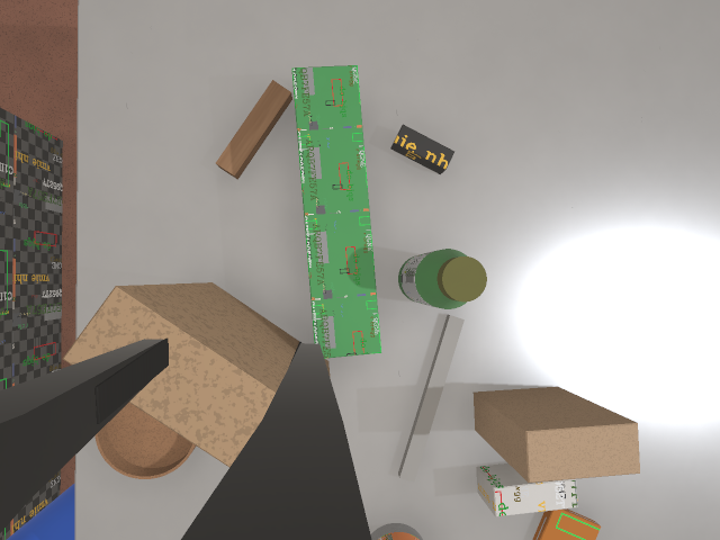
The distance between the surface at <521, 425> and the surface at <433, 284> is 12 centimetres.
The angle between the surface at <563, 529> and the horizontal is 0 deg.
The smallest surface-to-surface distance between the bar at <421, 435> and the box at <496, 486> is 5 centimetres.
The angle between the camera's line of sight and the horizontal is 85 deg.
